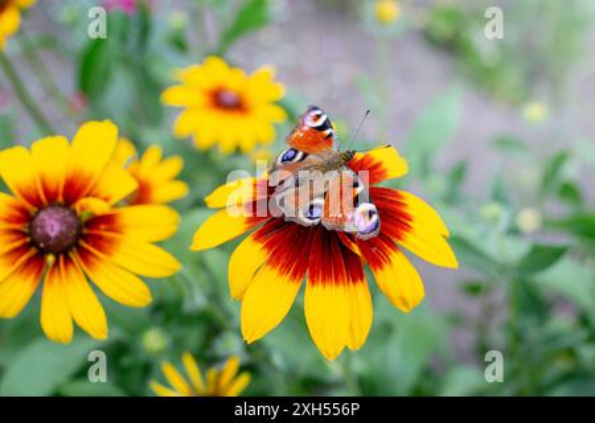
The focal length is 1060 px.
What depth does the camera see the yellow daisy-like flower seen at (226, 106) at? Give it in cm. 57.5 centimeters
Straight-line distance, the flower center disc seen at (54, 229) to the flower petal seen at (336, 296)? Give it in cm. 12.3 centimeters
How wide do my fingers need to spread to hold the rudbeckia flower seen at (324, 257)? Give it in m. 0.096 meters
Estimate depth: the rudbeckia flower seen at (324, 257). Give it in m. 0.403 meters
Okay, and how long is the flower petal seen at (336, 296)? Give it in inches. 1.8 inches
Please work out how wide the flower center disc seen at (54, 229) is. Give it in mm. 20 millimeters
